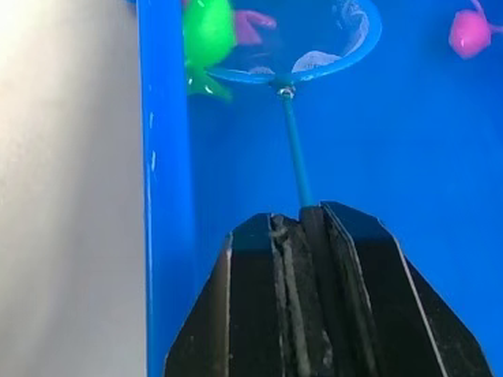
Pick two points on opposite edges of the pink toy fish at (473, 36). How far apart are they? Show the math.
True size ≈ 1.9 cm
Edge pixels: (459, 55), (487, 20)
Size in pixels = √((487 - 459)² + (55 - 20)²) = 45 px
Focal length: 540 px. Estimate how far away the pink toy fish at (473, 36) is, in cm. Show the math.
Depth = focal length · true size / size in pixels = 540 · 1.9 / 45 = 22.8 cm
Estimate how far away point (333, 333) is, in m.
0.065
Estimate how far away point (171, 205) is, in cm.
11.2
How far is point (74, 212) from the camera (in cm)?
18.4
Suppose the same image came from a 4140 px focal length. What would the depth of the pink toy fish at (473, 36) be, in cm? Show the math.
Depth = focal length · true size / size in pixels = 4140 · 1.9 / 45 = 174.8 cm
